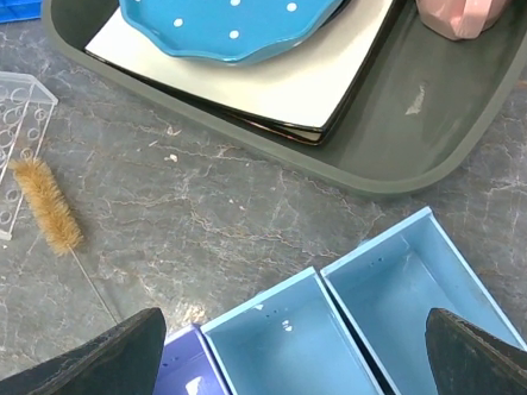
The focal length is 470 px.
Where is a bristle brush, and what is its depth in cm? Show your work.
Pixel: (55, 219)
Edge pixels: (52, 248), (81, 234)
Apparent size = sqrt((81 - 52)^2 + (248 - 234)^2) = 32 px
Actual size: about 2.4 cm
Depth = focal length * actual size / apparent size = 470 * 2.4 / 32 = 35.2 cm
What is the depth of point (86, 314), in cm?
35.4
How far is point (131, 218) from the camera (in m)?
0.37
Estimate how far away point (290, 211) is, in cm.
35.8
